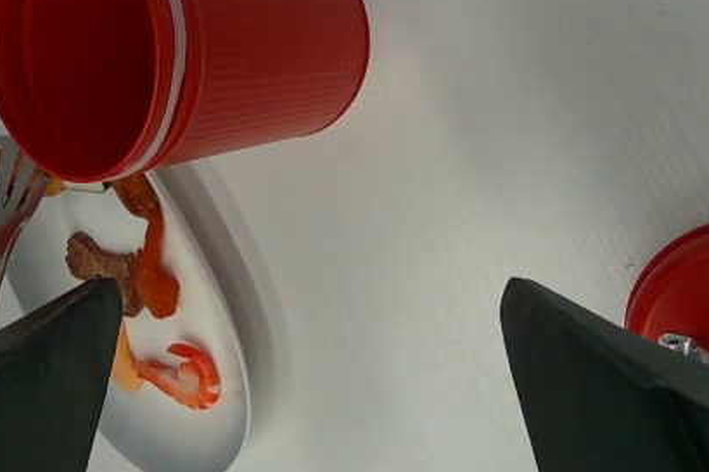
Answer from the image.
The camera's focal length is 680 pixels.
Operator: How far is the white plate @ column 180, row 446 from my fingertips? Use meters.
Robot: 0.367
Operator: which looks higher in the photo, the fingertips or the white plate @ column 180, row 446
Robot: the fingertips
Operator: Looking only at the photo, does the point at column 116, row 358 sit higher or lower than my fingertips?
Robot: lower
